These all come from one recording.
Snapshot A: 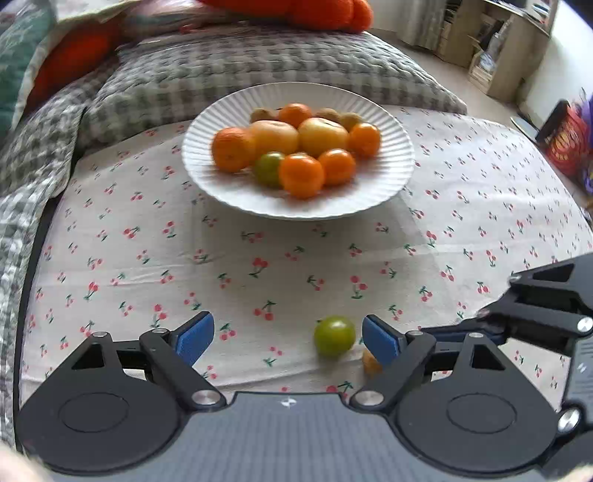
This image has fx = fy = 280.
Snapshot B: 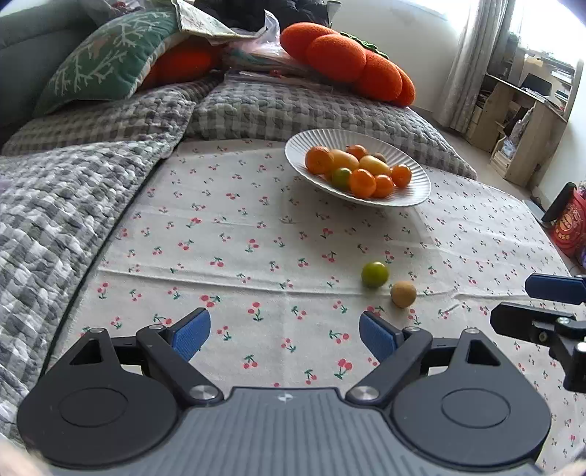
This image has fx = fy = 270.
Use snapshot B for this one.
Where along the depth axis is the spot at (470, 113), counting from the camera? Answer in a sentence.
The distance between the lens and the spot at (470, 113) is 1757 mm.
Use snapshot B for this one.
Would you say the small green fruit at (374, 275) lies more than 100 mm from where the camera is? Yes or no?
yes
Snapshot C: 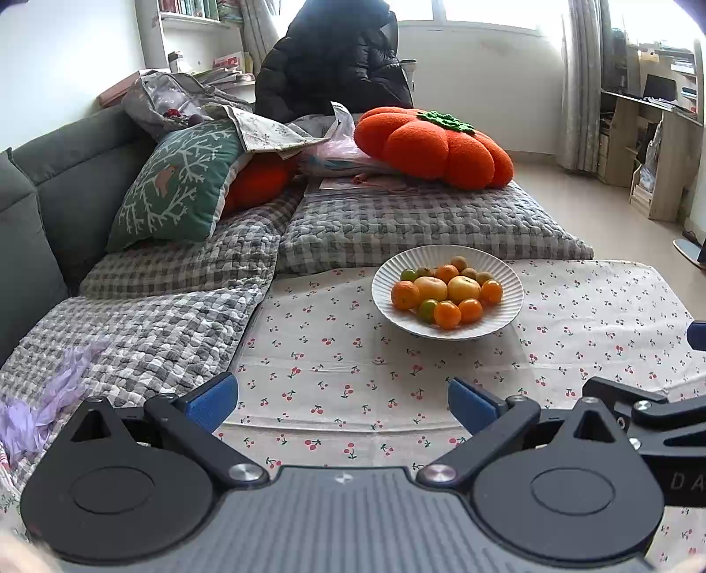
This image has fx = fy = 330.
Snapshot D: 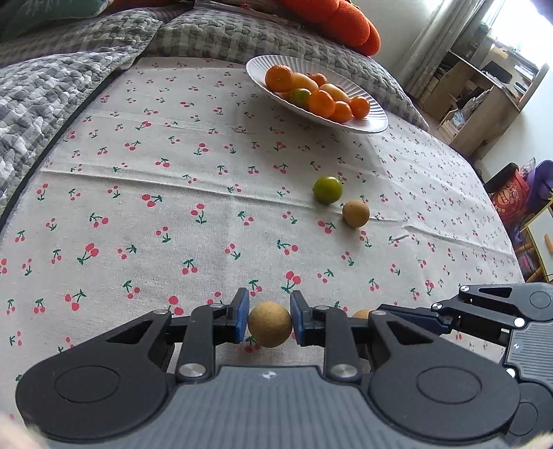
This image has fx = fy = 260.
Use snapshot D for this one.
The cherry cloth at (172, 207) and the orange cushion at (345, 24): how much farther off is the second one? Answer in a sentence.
Compared with the cherry cloth at (172, 207), the orange cushion at (345, 24) is farther from the lens by 205 mm.
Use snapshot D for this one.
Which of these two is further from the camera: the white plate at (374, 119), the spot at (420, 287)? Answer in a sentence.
Looking at the white plate at (374, 119) and the spot at (420, 287), the one further back is the white plate at (374, 119).
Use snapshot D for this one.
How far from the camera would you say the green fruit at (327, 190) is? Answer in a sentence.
The distance from the camera to the green fruit at (327, 190) is 230 mm.
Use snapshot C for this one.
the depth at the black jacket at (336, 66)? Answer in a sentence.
From where the picture was taken, the black jacket at (336, 66) is about 1058 mm away.
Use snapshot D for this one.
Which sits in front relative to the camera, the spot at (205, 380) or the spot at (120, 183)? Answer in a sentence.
Weighing the spot at (205, 380) against the spot at (120, 183) for camera distance, the nearer is the spot at (205, 380).
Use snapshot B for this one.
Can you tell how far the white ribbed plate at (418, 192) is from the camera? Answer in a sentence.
From the look of it, the white ribbed plate at (418, 192) is 332 mm from the camera.
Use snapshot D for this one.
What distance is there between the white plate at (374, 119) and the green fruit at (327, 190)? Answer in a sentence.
In the real scene, the white plate at (374, 119) and the green fruit at (327, 190) are separated by 183 mm, point to point.
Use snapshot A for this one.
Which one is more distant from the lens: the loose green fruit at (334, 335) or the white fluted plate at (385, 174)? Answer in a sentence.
When the loose green fruit at (334, 335) and the white fluted plate at (385, 174) are compared by camera distance, the farther is the white fluted plate.
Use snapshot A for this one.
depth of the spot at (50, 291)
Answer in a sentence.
The spot at (50, 291) is at a depth of 192 mm.
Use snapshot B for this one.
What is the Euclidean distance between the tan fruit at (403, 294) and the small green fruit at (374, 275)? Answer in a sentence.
The distance from the tan fruit at (403, 294) to the small green fruit at (374, 275) is 34 mm.
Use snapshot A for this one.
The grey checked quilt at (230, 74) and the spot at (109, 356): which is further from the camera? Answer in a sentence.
Between the grey checked quilt at (230, 74) and the spot at (109, 356), the more distant from the lens is the grey checked quilt at (230, 74).
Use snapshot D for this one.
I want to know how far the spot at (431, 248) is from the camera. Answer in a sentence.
The spot at (431, 248) lies at roughly 265 mm from the camera.
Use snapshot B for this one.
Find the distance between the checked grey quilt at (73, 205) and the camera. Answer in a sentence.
In camera coordinates, the checked grey quilt at (73, 205) has a depth of 229 mm.
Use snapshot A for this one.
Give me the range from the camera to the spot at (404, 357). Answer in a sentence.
The spot at (404, 357) lies at roughly 81 mm from the camera.
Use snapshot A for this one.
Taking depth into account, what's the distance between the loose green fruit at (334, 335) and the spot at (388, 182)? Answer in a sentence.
distance from the loose green fruit at (334, 335) to the spot at (388, 182) is roughly 128 mm
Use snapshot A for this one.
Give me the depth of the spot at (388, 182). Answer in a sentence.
From where the picture was taken, the spot at (388, 182) is about 209 mm away.
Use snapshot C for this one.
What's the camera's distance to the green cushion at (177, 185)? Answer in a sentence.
From the look of it, the green cushion at (177, 185) is 552 mm from the camera.
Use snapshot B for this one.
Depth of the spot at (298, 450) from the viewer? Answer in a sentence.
The spot at (298, 450) sits 42 mm from the camera.
